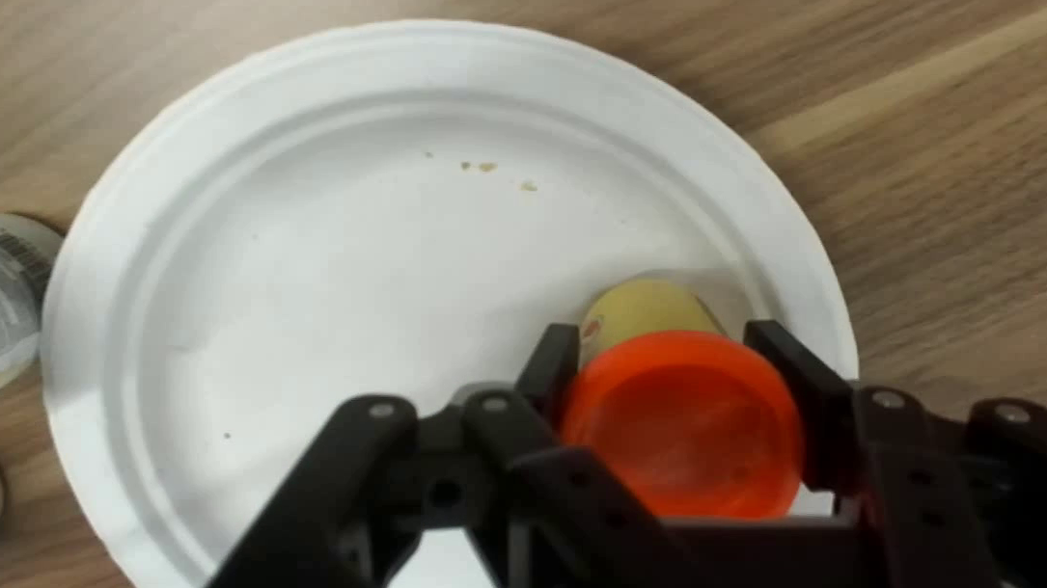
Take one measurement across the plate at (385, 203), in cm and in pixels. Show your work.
Physical span ≈ 19.4 cm
Edge pixels: (45, 389), (751, 149)
Apparent span = √((751 − 45)² + (389 − 149)²) = 746 px
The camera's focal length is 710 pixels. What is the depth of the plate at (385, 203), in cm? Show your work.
Depth = focal length × physical span ÷ apparent span = 710 × 19.4 ÷ 746 = 18.5 cm
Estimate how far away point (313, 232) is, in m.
0.194
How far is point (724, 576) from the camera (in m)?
0.086
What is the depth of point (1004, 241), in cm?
19.0
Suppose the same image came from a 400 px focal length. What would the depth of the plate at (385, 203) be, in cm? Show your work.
Depth = focal length × physical span ÷ apparent span = 400 × 19.4 ÷ 746 = 10.4 cm
